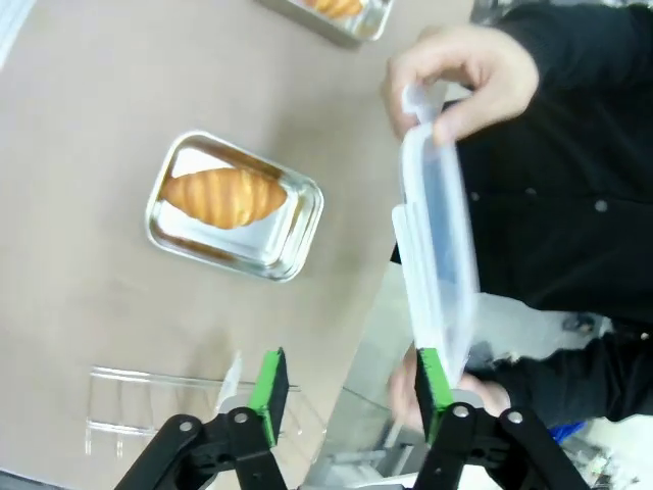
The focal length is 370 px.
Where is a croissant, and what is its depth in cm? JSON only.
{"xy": [225, 198], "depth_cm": 39.0}
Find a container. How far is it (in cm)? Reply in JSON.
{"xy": [268, 249], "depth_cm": 47.0}
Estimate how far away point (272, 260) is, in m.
0.473
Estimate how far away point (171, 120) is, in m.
0.381
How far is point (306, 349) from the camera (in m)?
0.527
